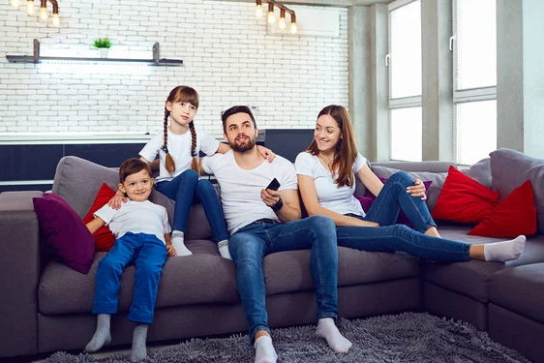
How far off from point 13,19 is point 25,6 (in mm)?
237

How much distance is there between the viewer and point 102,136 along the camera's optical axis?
238 inches

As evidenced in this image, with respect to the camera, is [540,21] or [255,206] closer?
[255,206]

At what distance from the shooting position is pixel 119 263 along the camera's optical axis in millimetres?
2589

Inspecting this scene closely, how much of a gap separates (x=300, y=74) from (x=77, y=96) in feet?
9.67

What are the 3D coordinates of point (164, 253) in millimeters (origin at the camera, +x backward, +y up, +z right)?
(-2764, -343, -517)

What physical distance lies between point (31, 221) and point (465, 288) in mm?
2003

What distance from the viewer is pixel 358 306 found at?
2950mm

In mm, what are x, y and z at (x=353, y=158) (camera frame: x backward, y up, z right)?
(-3254, 131, 462)

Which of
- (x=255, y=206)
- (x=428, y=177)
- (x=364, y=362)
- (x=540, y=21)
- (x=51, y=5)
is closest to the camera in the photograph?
(x=364, y=362)

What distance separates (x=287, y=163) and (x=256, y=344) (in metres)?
1.18

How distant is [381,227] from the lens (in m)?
3.00

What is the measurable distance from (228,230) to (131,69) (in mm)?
4701

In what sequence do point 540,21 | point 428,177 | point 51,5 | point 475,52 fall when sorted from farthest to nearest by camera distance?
point 51,5, point 475,52, point 540,21, point 428,177

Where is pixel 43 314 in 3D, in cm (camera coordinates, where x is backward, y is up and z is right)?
(-256, -59, -101)

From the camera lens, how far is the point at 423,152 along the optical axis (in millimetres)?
6595

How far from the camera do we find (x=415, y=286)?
3.05 m

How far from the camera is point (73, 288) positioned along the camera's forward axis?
2.53 meters

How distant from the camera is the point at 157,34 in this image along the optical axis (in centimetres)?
735

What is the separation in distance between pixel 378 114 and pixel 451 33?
1.83m

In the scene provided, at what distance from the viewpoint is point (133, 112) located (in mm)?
7310

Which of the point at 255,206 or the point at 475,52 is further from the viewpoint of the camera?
the point at 475,52

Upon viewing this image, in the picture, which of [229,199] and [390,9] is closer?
[229,199]
